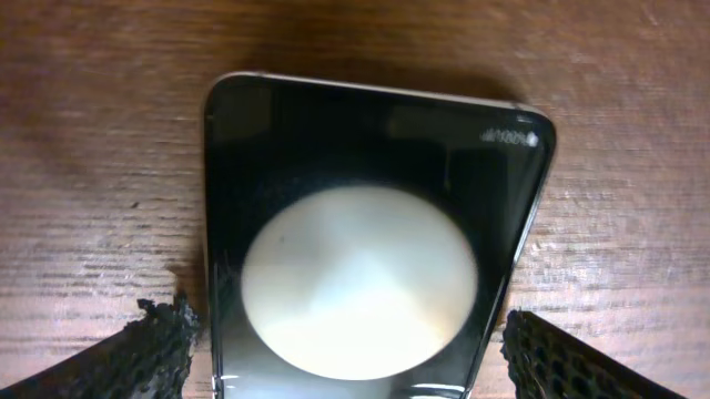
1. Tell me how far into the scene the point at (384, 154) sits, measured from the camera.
7.3 cm
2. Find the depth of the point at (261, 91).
6.8 cm
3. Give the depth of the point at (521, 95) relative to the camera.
7.4 cm
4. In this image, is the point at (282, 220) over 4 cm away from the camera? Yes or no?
yes
